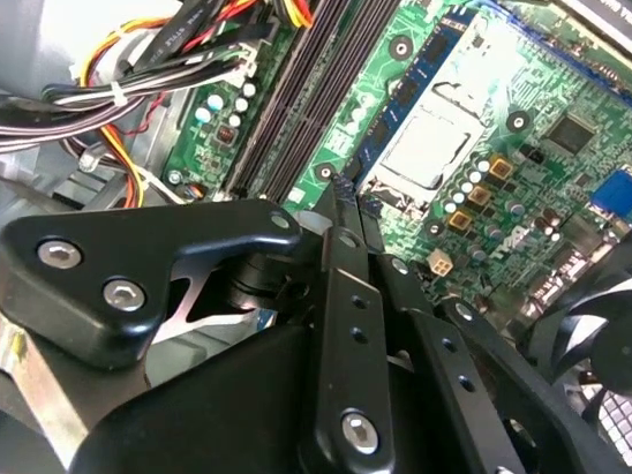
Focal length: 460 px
Looking at this photo, what's the depth of the spot at pixel (38, 295)? (Unit: centimetres)
6.6 centimeters.
Say which is more distant from the camera: the spot at pixel (136, 272) or the spot at pixel (245, 84).
The spot at pixel (245, 84).
What distance is the spot at pixel (189, 4) from the camera at? (Unit: centimetres)
15.8 centimeters.
